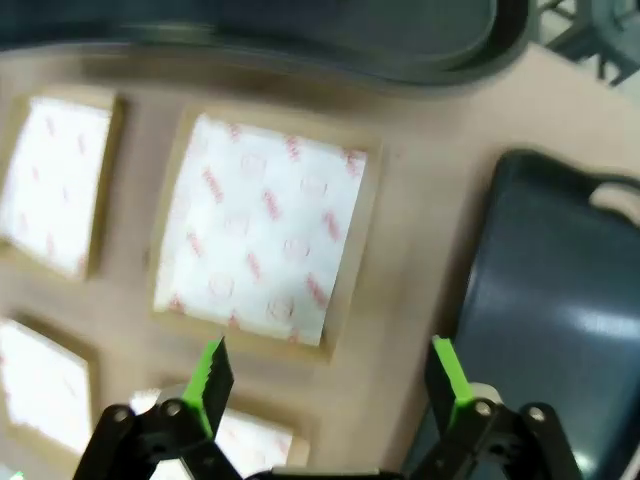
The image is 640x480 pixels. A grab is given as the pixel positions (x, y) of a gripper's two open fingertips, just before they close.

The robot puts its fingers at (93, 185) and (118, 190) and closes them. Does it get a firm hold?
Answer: Yes

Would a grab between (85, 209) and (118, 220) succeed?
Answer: Yes

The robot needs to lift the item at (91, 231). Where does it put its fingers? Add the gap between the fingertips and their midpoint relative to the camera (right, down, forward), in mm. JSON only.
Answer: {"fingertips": [[89, 163], [130, 187]], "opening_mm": 47, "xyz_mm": [-164, -57, 244]}

